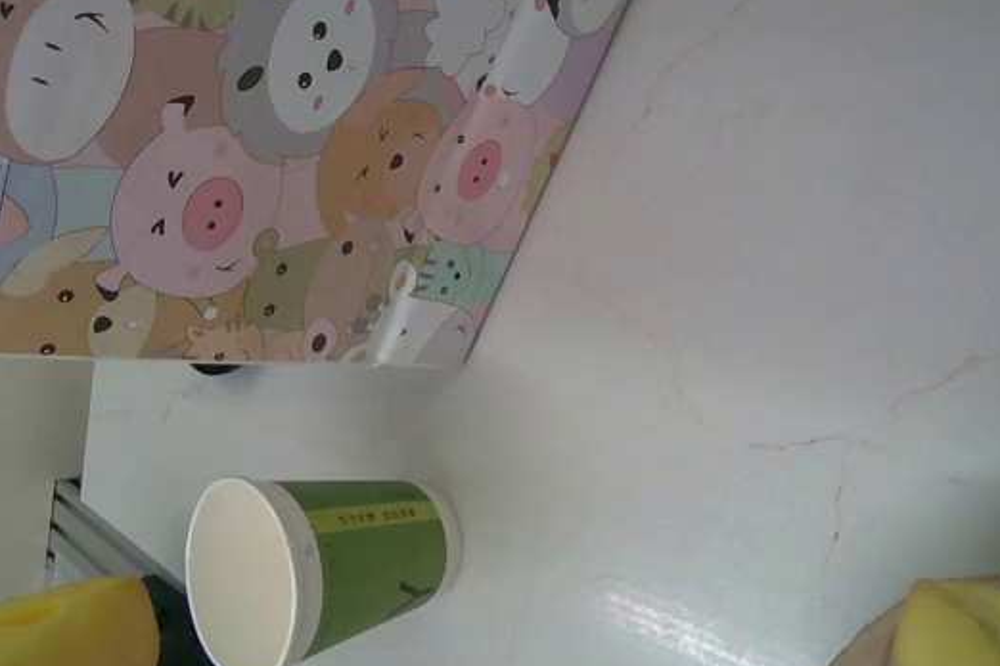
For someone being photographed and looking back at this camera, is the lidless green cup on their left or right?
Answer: Right.
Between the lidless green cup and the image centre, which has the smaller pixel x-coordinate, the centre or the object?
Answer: The object.
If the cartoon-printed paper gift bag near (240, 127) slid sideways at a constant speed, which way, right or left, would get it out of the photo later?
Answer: Right.
